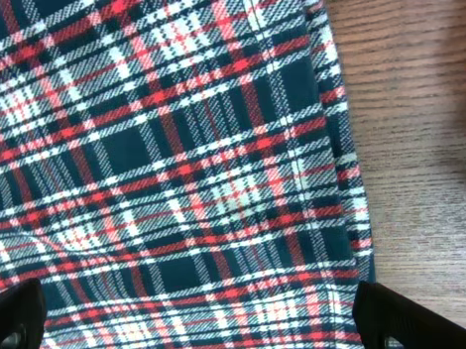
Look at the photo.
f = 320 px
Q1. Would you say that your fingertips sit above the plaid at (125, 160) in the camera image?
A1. No.

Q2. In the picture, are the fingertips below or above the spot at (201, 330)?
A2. In the picture, the fingertips are above the spot at (201, 330).

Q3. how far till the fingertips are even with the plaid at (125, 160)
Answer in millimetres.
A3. I'd say 74 millimetres.

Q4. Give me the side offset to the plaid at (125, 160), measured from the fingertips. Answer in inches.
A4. It's 1.6 inches to the left.

